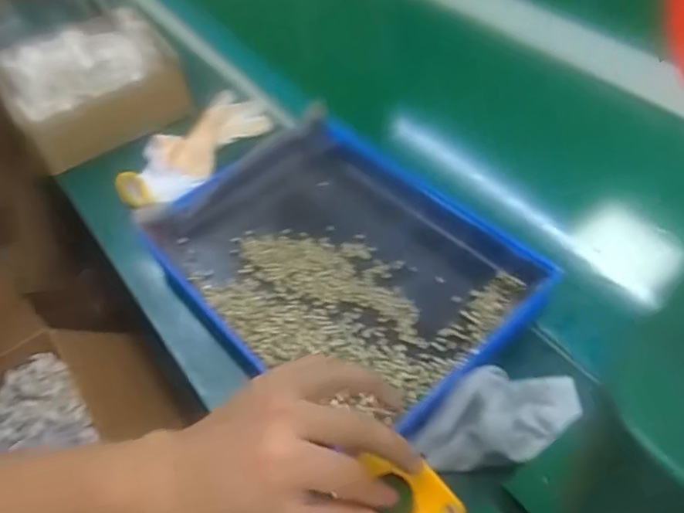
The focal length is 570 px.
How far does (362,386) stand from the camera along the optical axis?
342 millimetres

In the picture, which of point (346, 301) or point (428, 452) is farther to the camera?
point (346, 301)

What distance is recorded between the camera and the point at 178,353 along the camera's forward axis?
1.648ft

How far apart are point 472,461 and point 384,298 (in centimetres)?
15.8

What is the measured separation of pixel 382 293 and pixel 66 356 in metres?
0.807

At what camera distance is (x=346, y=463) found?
31.2 centimetres

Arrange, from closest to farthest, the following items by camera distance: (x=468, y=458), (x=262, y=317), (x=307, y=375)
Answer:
(x=307, y=375) < (x=468, y=458) < (x=262, y=317)

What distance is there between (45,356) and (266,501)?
2.890ft

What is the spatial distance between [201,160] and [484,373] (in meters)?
0.428

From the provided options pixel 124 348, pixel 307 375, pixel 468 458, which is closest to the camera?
pixel 307 375

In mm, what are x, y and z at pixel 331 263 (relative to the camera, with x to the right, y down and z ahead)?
(-10, 6, 539)

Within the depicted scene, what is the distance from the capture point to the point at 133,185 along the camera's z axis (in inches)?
24.97

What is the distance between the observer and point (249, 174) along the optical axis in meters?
0.617

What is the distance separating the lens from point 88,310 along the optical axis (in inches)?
50.49

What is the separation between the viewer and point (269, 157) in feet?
2.037

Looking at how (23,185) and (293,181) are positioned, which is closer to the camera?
(293,181)

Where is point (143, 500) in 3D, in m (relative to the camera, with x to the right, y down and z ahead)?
(-0.118, 0.145, 0.337)

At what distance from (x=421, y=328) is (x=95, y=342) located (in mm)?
825

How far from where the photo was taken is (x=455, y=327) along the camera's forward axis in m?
0.478

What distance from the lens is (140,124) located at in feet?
2.385

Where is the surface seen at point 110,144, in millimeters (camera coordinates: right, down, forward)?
(-301, -145, 735)

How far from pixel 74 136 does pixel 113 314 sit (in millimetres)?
666

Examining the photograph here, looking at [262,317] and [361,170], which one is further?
[361,170]
